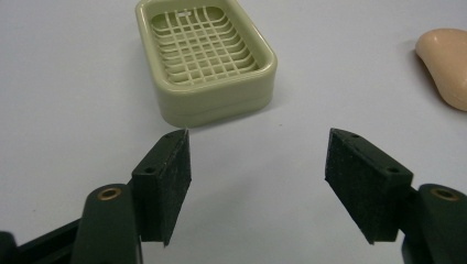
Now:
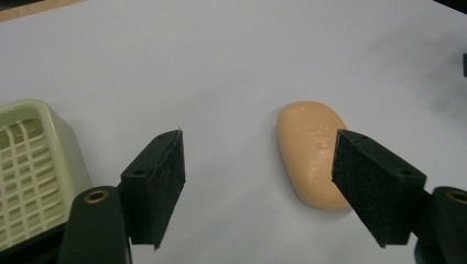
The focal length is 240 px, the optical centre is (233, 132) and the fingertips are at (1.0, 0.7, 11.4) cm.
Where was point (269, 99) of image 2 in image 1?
[399, 34]
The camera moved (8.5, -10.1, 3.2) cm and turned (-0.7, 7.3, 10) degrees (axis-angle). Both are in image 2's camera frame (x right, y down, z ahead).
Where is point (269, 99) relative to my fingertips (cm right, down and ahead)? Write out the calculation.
In image 1: (399, 34)
Lens distortion: small
With the camera's turn undone = (399, 34) rotated by (0.7, -7.3, -10) degrees = (340, 14)
Disparity in y = 14 - 99 = -85 px
Pixels from centre = 14 - 132 = -118 px
Depth = (focal length · move down - pixels from centre · move ahead) / disparity = (240 · (-10.1) - (-118) · 3.2) / (-85) = (-2424 - (-377.6)) / (-85) = -2046.4 / (-85) = 24.1 cm
Right of the camera = (x - centre x) · depth / focal length = (269 - 233) · 24.1 / 240 = 3.6 cm
Down from the camera = (y - centre y) · depth / focal length = (99 - 132) · 24.1 / 240 = -3.3 cm
Offset = (right, down, depth) - fingertips = (3.6, -3.3, 24.1) - (1.0, 0.7, 11.4) = (2.6, -4.0, 12.7) cm
Would the fingertips close on that exact spot? no
